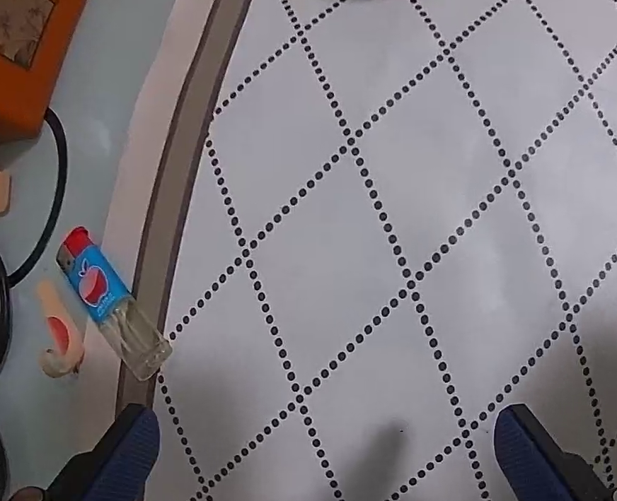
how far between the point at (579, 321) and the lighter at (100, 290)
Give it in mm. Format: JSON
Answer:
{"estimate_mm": 207}
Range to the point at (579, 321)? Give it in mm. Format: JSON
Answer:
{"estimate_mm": 149}
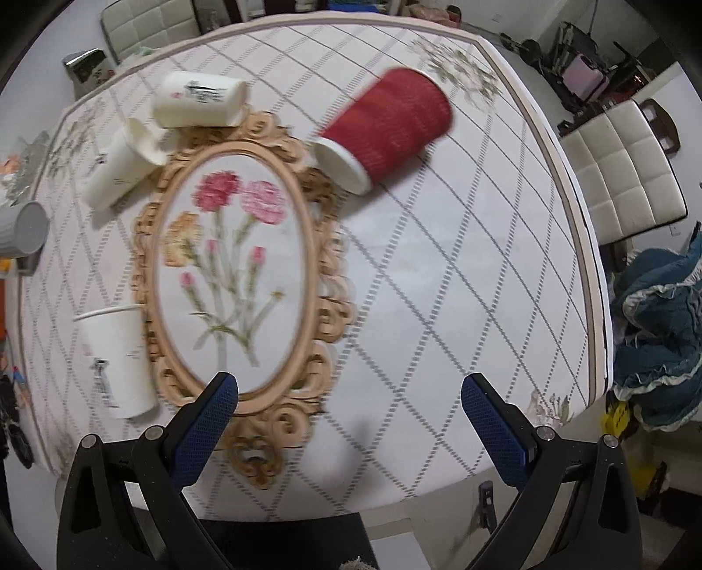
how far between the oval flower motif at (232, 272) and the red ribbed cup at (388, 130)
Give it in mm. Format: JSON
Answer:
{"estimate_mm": 170}
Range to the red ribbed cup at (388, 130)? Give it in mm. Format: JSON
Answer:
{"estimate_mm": 172}
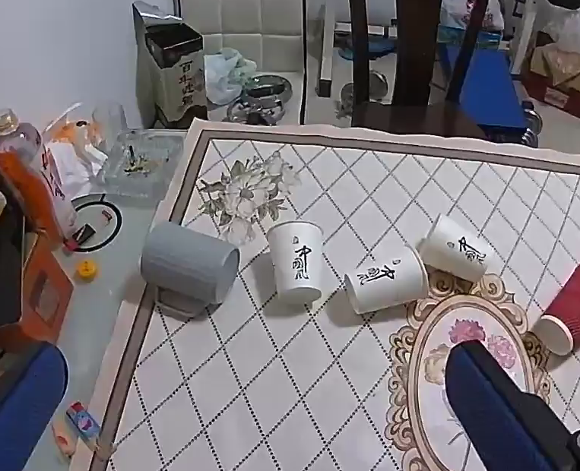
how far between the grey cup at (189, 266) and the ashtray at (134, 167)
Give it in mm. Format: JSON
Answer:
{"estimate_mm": 275}
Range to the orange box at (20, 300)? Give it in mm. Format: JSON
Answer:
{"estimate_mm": 437}
